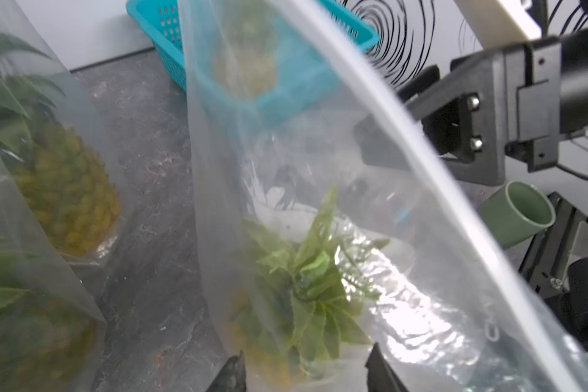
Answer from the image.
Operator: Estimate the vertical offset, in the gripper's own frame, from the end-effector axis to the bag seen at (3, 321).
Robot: down 39 millimetres
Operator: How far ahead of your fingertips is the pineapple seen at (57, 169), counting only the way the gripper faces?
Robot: 164 millimetres
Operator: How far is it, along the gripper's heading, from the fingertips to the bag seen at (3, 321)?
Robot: 54 millimetres
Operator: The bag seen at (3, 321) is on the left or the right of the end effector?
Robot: left
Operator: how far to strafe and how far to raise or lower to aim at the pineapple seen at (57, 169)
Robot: left 207 millimetres; up 7 millimetres
